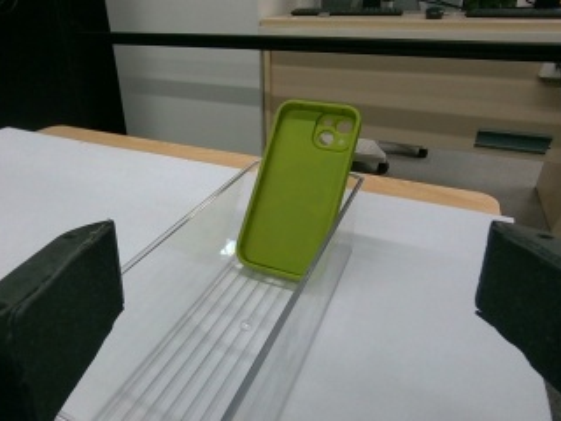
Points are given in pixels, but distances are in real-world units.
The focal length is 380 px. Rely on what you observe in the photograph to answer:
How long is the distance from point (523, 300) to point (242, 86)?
5.202ft

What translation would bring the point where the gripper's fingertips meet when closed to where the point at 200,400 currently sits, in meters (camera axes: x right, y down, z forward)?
(-0.050, 0.103, 0.104)

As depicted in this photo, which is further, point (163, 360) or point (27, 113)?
point (27, 113)

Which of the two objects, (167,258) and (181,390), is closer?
(181,390)

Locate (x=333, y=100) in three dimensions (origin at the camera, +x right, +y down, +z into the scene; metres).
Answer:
(0.204, -0.420, 1.470)

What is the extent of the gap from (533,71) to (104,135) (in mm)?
1230

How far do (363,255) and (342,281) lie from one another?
0.139 ft

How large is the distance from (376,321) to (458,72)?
1.23 meters

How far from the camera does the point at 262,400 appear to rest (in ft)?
0.55

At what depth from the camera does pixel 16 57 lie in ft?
4.41

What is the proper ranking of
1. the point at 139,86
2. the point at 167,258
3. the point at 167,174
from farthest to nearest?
the point at 139,86 > the point at 167,174 > the point at 167,258

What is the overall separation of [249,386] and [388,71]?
1.37 meters

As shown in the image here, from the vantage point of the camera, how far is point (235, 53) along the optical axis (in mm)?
1511

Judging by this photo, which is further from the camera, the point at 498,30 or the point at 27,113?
the point at 27,113

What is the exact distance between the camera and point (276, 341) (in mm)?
168

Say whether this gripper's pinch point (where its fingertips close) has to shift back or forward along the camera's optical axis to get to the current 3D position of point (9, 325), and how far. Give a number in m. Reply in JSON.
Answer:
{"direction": "back", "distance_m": 0.057}

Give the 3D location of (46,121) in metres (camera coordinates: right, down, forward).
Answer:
(-0.952, -0.360, 1.500)

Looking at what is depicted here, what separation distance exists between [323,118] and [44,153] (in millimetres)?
457

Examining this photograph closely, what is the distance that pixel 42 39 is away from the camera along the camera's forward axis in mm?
1404

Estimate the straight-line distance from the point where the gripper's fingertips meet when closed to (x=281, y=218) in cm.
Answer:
20.7

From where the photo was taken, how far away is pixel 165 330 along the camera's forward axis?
258mm

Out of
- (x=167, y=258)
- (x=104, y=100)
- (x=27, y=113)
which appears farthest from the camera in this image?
(x=104, y=100)

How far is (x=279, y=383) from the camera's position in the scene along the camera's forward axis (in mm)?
190

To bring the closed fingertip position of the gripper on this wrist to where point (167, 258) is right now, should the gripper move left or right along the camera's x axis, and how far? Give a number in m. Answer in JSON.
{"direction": "left", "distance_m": 0.077}

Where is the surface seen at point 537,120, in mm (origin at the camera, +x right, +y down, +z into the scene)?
(815, -287, 1239)

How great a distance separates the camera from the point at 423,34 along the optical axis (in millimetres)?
1213

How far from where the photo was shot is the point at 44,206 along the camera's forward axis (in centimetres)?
41.8
